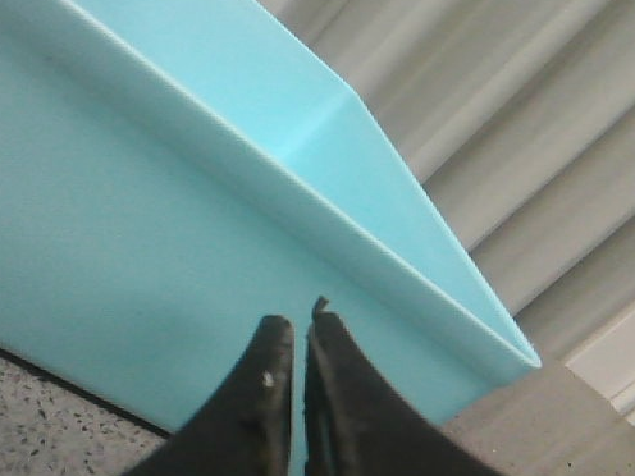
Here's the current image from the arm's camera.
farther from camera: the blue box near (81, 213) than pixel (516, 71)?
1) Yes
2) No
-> 2
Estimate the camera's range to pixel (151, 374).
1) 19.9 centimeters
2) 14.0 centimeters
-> 1
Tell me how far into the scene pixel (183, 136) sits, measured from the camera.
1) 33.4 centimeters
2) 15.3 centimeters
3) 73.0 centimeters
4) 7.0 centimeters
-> 2
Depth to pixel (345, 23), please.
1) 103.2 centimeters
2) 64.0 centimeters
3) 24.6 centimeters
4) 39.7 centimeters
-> 2
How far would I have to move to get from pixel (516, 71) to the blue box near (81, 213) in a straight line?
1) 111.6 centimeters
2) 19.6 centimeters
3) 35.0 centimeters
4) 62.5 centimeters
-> 4
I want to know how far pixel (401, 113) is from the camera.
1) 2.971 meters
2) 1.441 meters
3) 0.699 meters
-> 3
